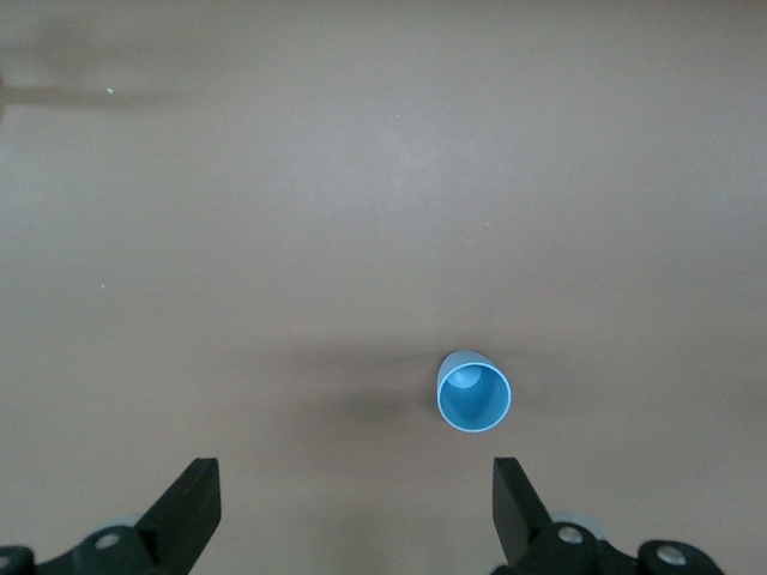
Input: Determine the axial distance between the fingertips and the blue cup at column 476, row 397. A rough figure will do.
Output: Roughly 40 cm.
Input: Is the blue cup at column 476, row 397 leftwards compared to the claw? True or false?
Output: false
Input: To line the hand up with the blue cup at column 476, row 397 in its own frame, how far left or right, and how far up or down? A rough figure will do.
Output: Right: 12 cm and down: 10 cm.
